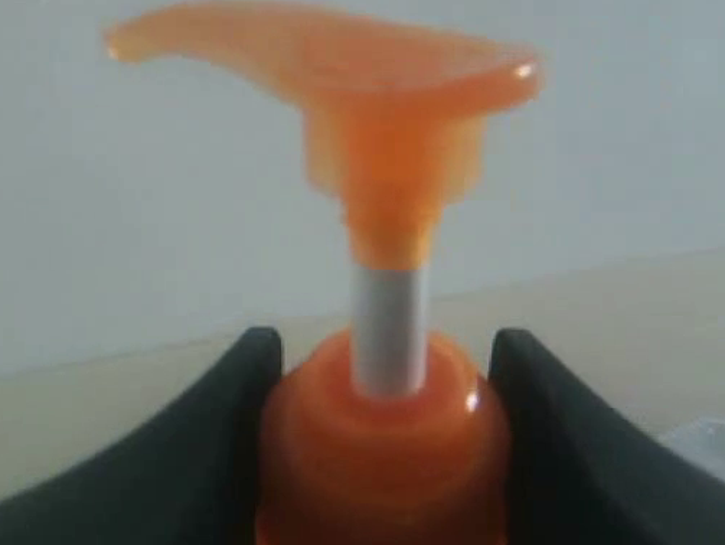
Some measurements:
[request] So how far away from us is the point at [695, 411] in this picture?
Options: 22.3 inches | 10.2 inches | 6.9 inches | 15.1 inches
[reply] 22.3 inches
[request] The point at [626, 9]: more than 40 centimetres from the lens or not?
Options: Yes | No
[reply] Yes
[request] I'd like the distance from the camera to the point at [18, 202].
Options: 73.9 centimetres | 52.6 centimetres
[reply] 52.6 centimetres
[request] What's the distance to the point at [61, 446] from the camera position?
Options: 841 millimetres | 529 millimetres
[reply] 529 millimetres
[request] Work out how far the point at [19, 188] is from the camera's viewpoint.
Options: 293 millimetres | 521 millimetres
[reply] 521 millimetres
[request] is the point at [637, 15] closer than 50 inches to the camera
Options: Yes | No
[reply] Yes
